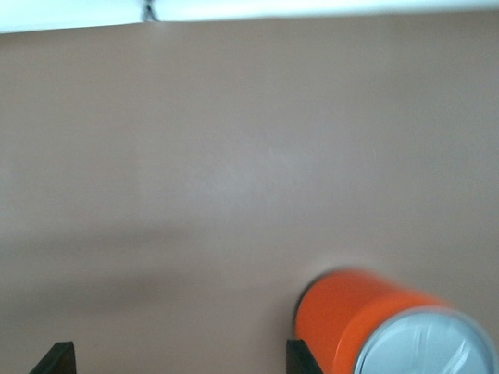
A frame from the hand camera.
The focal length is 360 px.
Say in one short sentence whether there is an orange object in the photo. Yes, there is an orange object in the photo.
In the gripper's frame, what is the left/right and up/down move toward the grey lid at (427, 364) in inches? right: 10.2, down: 5.2
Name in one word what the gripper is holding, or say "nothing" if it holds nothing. Nothing
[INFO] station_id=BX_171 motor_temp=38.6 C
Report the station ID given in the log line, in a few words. The station ID is BX_171.
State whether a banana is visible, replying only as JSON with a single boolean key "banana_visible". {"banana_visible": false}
